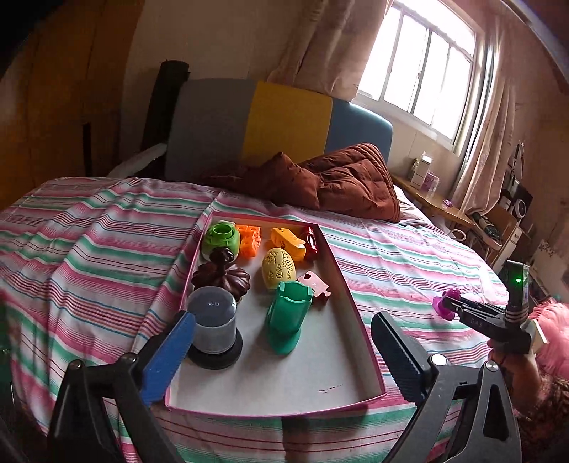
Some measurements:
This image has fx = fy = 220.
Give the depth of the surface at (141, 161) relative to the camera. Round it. 0.67 meters
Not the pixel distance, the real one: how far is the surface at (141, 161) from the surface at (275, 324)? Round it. 0.82 meters
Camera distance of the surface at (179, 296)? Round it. 0.23 meters
